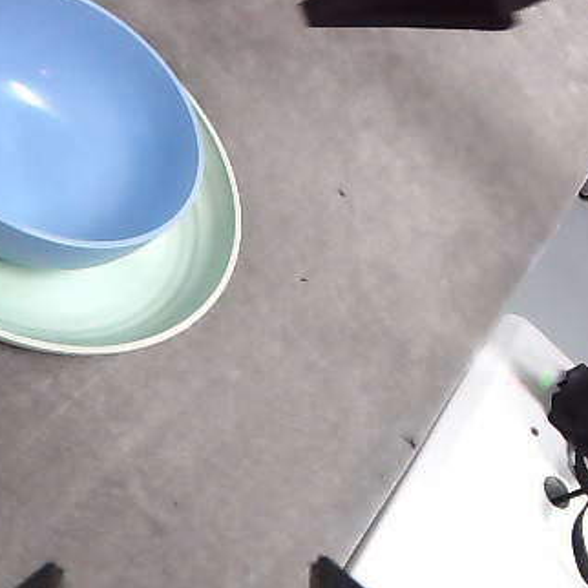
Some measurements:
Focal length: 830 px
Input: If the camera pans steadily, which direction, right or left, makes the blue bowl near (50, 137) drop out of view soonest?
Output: right
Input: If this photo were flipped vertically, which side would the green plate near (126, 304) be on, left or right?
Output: left
